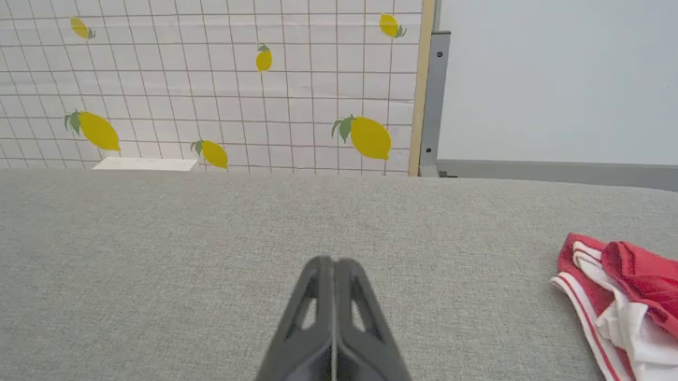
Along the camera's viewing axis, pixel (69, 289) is 29.2 cm out.
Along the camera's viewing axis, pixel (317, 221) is 36.9 cm out.
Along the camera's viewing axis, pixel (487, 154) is 112.6 cm out.
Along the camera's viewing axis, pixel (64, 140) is 101.8 cm out.
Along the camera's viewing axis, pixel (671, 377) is 21.8 cm out.
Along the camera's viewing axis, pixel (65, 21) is 88.9 cm out.
